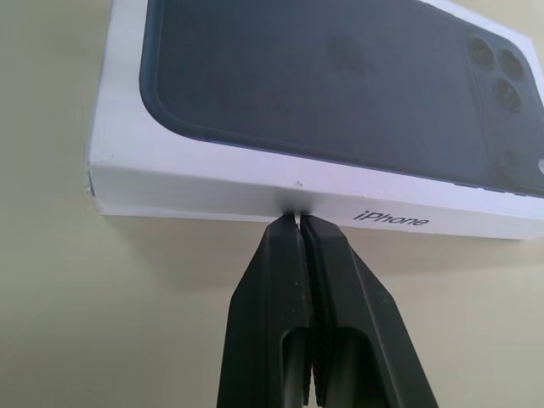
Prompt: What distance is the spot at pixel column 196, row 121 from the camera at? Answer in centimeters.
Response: 8.2

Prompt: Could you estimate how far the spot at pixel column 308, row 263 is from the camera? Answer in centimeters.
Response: 7.6

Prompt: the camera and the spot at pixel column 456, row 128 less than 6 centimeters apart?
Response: No.

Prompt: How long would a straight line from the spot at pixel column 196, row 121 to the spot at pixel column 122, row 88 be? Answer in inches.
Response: 0.7

